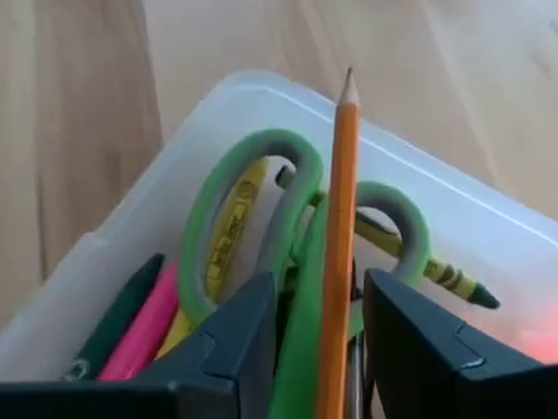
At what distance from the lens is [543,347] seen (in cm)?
13.5

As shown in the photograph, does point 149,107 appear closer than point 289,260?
No

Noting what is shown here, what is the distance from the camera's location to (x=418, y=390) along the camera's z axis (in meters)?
0.070

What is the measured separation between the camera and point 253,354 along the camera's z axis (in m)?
0.069

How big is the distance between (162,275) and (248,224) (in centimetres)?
3.2

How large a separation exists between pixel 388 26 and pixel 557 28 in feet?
0.330

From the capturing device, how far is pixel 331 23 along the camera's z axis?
206 millimetres

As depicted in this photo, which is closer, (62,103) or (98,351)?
(98,351)

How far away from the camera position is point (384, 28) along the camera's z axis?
21.2cm

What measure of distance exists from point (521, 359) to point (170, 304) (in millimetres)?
97

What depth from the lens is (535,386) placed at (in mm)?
43

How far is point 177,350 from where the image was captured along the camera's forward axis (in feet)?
0.216

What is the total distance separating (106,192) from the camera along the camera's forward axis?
6.05 inches

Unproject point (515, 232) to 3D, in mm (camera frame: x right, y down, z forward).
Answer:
(76, 7, 139)

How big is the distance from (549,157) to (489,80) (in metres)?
0.046

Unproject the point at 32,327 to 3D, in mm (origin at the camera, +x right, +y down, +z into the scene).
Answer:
(-76, 36, 132)

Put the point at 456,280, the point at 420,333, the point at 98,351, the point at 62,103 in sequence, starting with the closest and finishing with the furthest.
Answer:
the point at 420,333
the point at 98,351
the point at 456,280
the point at 62,103
